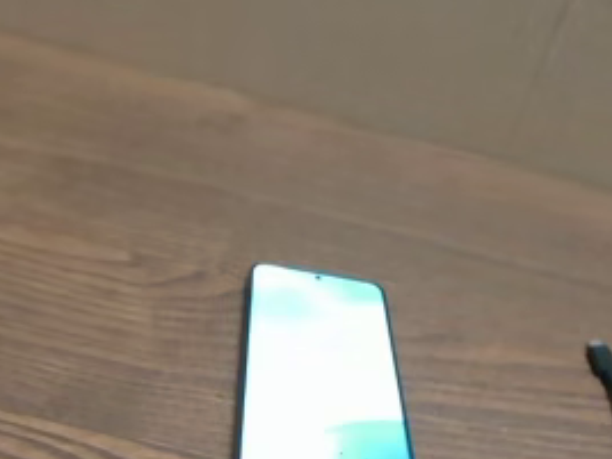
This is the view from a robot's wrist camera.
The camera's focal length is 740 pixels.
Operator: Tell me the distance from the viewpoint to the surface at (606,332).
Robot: 0.45 m
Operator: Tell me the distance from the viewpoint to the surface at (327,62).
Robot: 0.61 m
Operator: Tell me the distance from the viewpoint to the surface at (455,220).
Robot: 0.52 m
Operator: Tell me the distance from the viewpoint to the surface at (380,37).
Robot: 0.60 m
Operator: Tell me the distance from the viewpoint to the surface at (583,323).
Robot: 0.45 m
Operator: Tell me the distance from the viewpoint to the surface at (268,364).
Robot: 0.35 m
